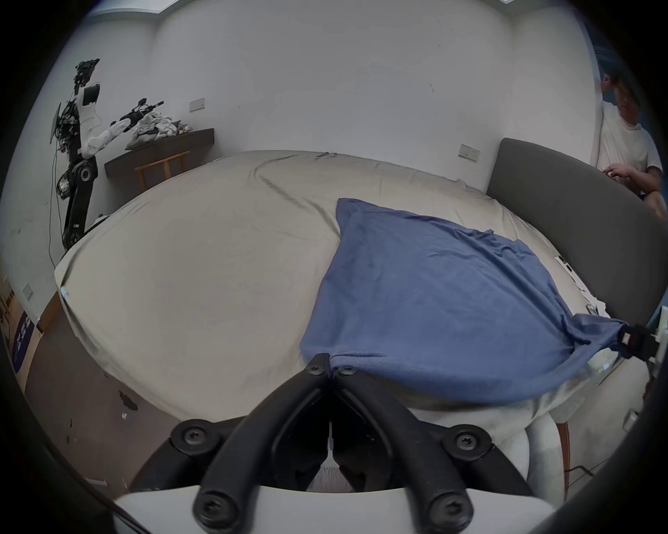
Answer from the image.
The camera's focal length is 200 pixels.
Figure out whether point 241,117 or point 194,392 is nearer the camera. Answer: point 194,392
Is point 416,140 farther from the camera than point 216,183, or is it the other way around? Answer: point 416,140
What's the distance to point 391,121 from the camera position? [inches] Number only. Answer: 42.1
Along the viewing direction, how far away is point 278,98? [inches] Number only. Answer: 40.2
